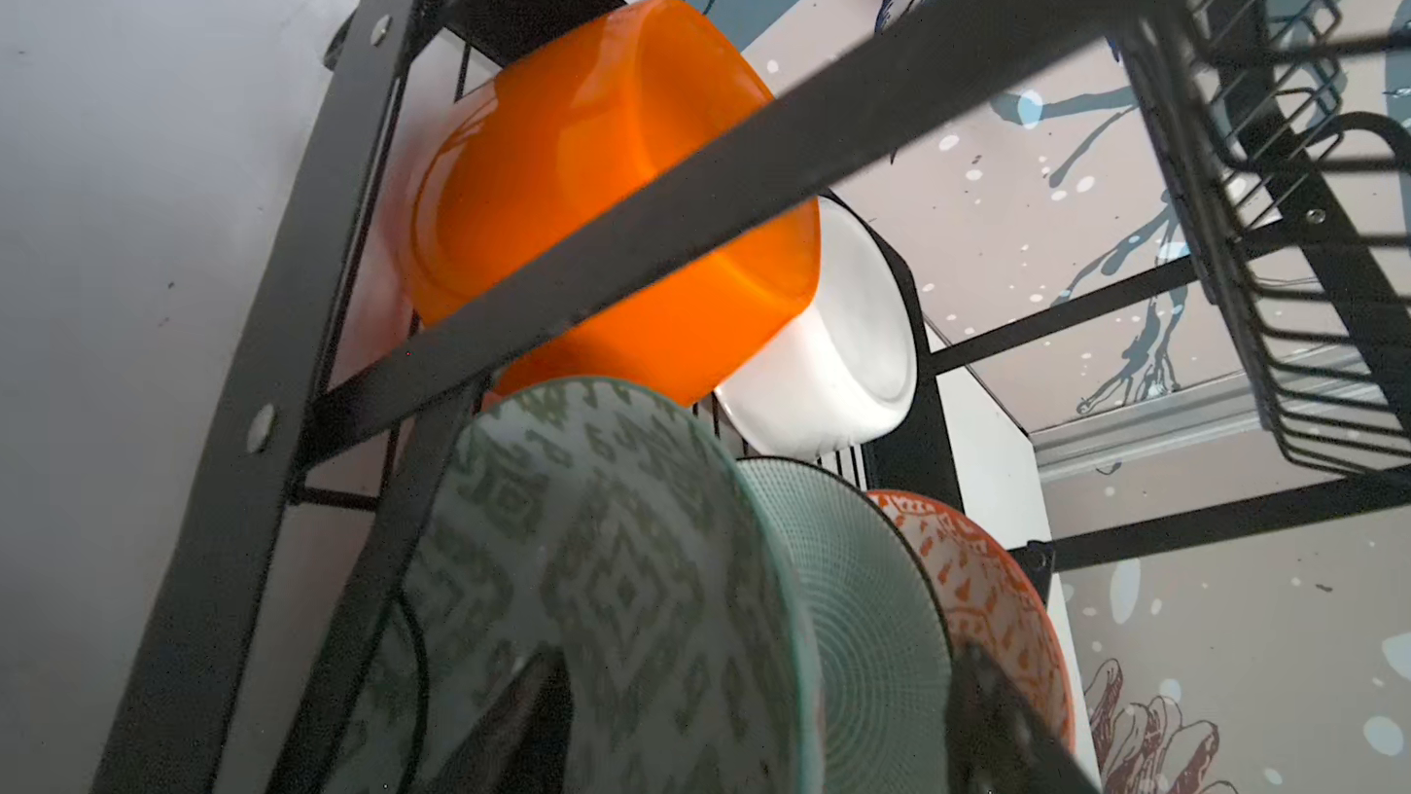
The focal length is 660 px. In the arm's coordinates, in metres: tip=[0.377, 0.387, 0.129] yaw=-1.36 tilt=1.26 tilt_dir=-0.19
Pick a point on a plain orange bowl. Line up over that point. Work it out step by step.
Plain orange bowl: at (601, 182)
Going straight down, the gripper lands at: (399, 718)
Gap right in the image ~ -0.018 m, after correcting for the viewing angle (in raw pixels, the point is right of the landing spot)
Gap up in the image ~ 0.096 m
Image right, in the arm's axes = (cos(yaw), sin(yaw)) = (cos(-1.36), sin(-1.36)) = (0.209, -0.978)
Image up, in the arm's axes = (-sin(yaw), cos(yaw)) = (0.978, 0.209)
Move = gap right * image right + gap up * image up = -0.018 * (0.209, -0.978) + 0.096 * (0.978, 0.209) = (0.090, 0.038) m
New position = tip + move = (0.377, 0.387) + (0.090, 0.038) = (0.467, 0.425) m
Distance to move = sqrt(0.090**2 + 0.038**2) = 0.098 m
Lined up before moving (within 0.02 m)? 0.098 >= 0.02, so no
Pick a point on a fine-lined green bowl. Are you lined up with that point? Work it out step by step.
Fine-lined green bowl: at (864, 615)
Going straight down, the gripper lands at: (399, 718)
Gap right in the image ~ 0.076 m
Gap up in the image ~ 0.021 m
Image right, in the arm's axes = (cos(yaw), sin(yaw)) = (cos(-1.36), sin(-1.36)) = (0.209, -0.978)
Image up, in the arm's axes = (-sin(yaw), cos(yaw)) = (0.978, 0.209)
Move = gap right * image right + gap up * image up = 0.076 * (0.209, -0.978) + 0.021 * (0.978, 0.209) = (0.036, -0.070) m
New position = tip + move = (0.377, 0.387) + (0.036, -0.070) = (0.413, 0.317) m
Distance to move = sqrt(0.036**2 + (-0.070)**2) = 0.079 m
Lined up (within 0.02 m)? 0.079 >= 0.02, so no
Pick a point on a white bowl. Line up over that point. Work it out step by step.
White bowl: at (851, 352)
Going straight down, the gripper lands at: (399, 718)
Gap right in the image ~ 0.115 m
Gap up in the image ~ 0.118 m
Image right, in the arm's axes = (cos(yaw), sin(yaw)) = (cos(-1.36), sin(-1.36)) = (0.209, -0.978)
Image up, in the arm's axes = (-sin(yaw), cos(yaw)) = (0.978, 0.209)
Move = gap right * image right + gap up * image up = 0.115 * (0.209, -0.978) + 0.118 * (0.978, 0.209) = (0.139, -0.088) m
New position = tip + move = (0.377, 0.387) + (0.139, -0.088) = (0.516, 0.299) m
Distance to move = sqrt(0.139**2 + (-0.088)**2) = 0.165 m
Lined up before moving (within 0.02 m)? 0.165 >= 0.02, so no
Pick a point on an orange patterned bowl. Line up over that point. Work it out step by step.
Orange patterned bowl: at (982, 576)
Going straight down, the gripper lands at: (399, 718)
Gap right in the image ~ 0.139 m
Gap up in the image ~ 0.040 m
Image right, in the arm's axes = (cos(yaw), sin(yaw)) = (cos(-1.36), sin(-1.36)) = (0.209, -0.978)
Image up, in the arm's axes = (-sin(yaw), cos(yaw)) = (0.978, 0.209)
Move = gap right * image right + gap up * image up = 0.139 * (0.209, -0.978) + 0.040 * (0.978, 0.209) = (0.068, -0.128) m
New position = tip + move = (0.377, 0.387) + (0.068, -0.128) = (0.445, 0.259) m
Distance to move = sqrt(0.068**2 + (-0.128)**2) = 0.145 m
Lined up before moving (within 0.02 m)? 0.145 >= 0.02, so no
